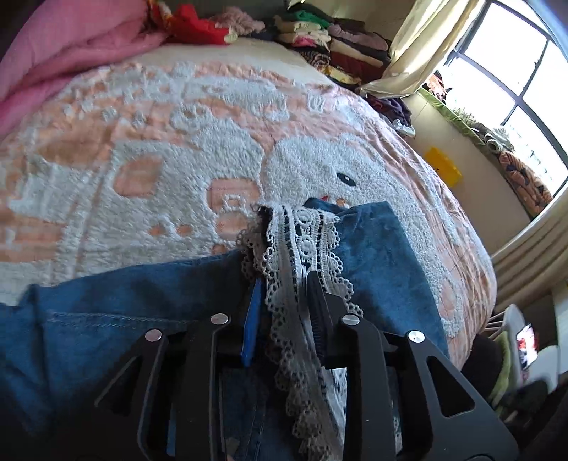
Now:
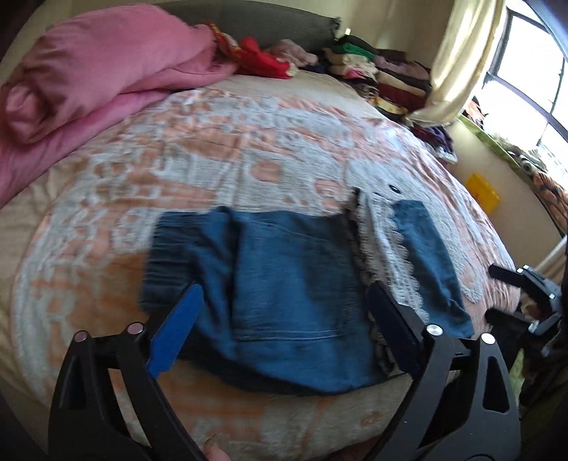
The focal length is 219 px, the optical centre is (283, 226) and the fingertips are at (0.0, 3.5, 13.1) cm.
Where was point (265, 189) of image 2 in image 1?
[127, 213]
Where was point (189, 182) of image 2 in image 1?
[41, 214]
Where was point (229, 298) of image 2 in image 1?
out of view
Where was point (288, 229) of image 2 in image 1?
[130, 315]
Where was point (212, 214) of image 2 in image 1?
[22, 306]
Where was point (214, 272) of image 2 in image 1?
out of view
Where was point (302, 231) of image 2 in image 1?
[159, 313]
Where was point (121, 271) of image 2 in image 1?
out of view
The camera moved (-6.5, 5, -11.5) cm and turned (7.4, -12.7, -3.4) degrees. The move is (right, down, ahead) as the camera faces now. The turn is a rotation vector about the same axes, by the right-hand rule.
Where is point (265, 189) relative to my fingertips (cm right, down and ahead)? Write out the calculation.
Match in image 1: (127, 213)
Lens distortion: too large to triangulate
Estimated depth ~ 27.9 cm
Right of the camera = (x - centre x) * depth / focal length = (265 - 283) * 27.9 / 219 = -2.3 cm
Down from the camera = (y - centre y) * depth / focal length = (189 - 226) * 27.9 / 219 = -4.7 cm
Offset = (right, down, depth) - fingertips = (-2.3, -4.7, 27.9) - (0.0, 3.5, 13.1) = (-2.3, -8.2, 14.8) cm
Between the fingers? no
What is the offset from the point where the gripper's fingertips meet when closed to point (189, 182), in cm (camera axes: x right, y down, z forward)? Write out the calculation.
Match in image 1: (41, 214)
Lens distortion: too large to triangulate
Estimated depth ~ 25.9 cm
Right of the camera ~ -12.0 cm
Down from the camera ~ -5.7 cm
Offset = (right, down, depth) - fingertips = (-12.0, -5.7, 25.9) - (0.0, 3.5, 13.1) = (-12.0, -9.2, 12.8) cm
Between the fingers? no
